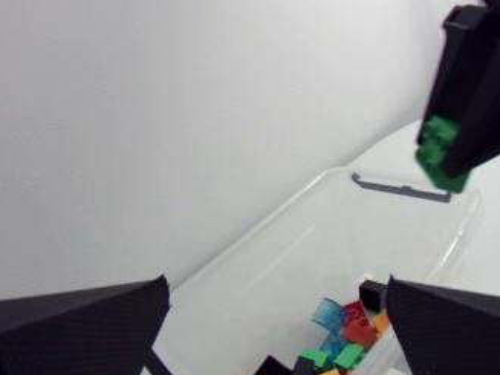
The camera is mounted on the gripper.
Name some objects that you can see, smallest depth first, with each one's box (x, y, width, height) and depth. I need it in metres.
- red toy block: [341, 321, 35, 30]; 0.345 m
- blue toy block: [320, 334, 29, 26]; 0.361 m
- blue toy block: [312, 298, 32, 36]; 0.378 m
- red toy block: [343, 300, 26, 29]; 0.397 m

